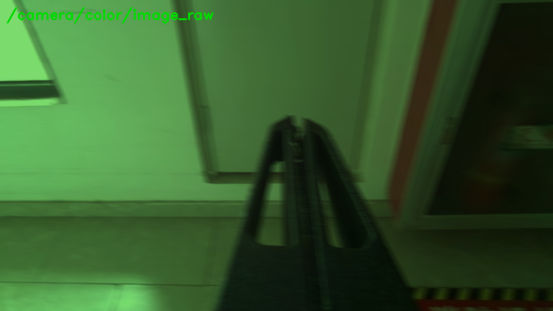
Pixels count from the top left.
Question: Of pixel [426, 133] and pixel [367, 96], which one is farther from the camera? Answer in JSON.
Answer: {"estimate": "pixel [367, 96]"}

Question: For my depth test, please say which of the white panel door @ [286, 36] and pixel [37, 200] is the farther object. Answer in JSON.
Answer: {"estimate": "pixel [37, 200]"}

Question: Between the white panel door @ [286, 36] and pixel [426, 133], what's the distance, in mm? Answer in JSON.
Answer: {"estimate_mm": 460}

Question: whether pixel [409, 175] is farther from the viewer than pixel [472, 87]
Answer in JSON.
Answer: {"estimate": true}

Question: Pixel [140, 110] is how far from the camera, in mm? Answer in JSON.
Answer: {"estimate_mm": 1207}

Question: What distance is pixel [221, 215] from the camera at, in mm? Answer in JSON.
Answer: {"estimate_mm": 1520}

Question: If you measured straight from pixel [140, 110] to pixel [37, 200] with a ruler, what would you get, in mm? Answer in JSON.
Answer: {"estimate_mm": 686}

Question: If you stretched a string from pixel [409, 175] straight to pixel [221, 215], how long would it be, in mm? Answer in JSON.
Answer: {"estimate_mm": 731}

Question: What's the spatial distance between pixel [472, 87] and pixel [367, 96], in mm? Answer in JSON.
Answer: {"estimate_mm": 330}

